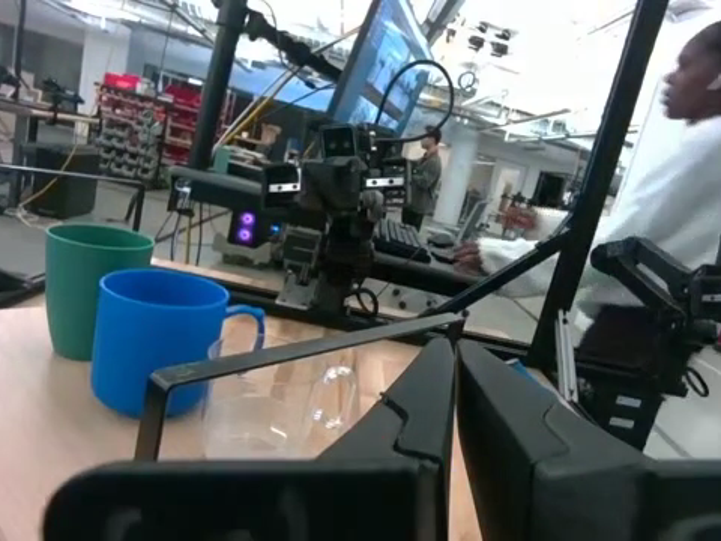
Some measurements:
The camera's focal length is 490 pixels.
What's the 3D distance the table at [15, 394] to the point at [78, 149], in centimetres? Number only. 517.9
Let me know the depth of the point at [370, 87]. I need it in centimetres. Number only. 115.1
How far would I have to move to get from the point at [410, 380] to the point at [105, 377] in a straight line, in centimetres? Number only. 33.3
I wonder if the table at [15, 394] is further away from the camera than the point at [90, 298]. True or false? False.
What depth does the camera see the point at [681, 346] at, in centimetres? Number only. 81.3
